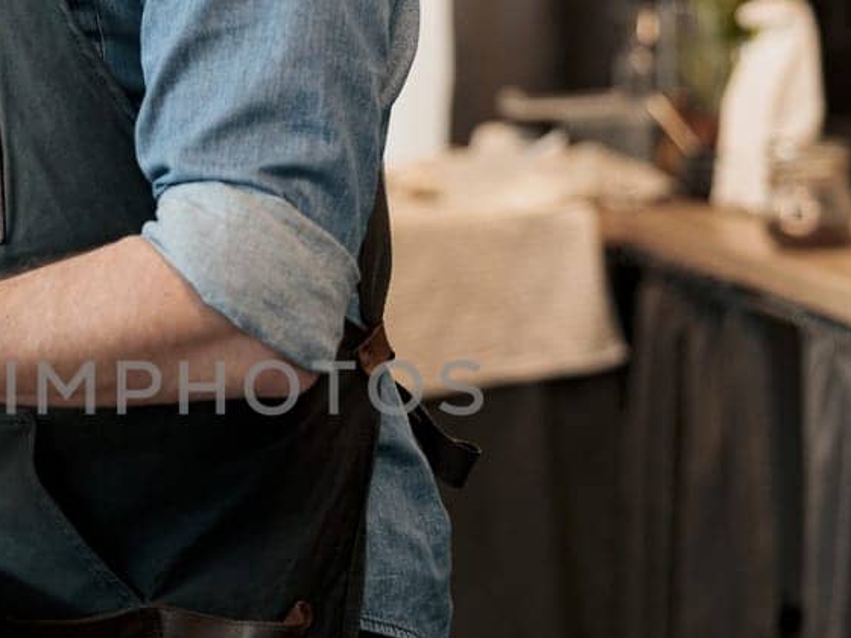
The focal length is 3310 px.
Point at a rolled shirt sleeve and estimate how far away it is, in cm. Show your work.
Position in the image: (260, 266)
Edge pixels: (163, 193), (341, 330)
Size in the image = sqrt((341 - 163)^2 + (330 - 193)^2) = 225 px
Physical size ≈ 11.2 cm
Depth = focal length * physical size / size in the image = 3310 * 11.2 / 225 = 164.8 cm
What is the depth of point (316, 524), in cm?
180.4
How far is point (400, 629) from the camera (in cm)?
188.4
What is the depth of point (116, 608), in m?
1.80
